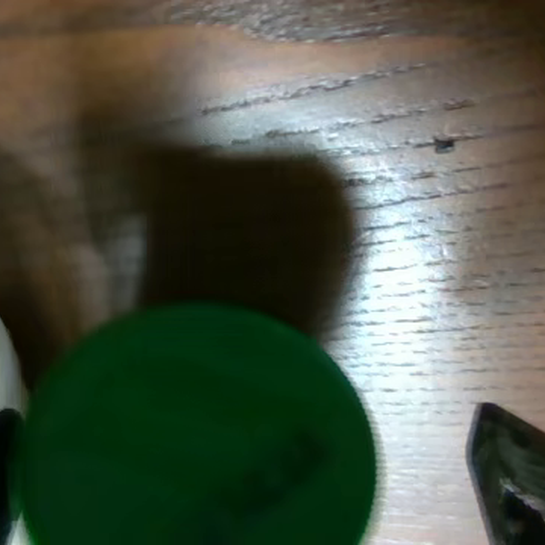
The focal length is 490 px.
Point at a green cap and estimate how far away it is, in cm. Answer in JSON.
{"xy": [199, 444], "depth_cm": 7.7}
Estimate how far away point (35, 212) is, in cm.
10.9
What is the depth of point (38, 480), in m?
0.08
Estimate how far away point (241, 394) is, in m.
0.08
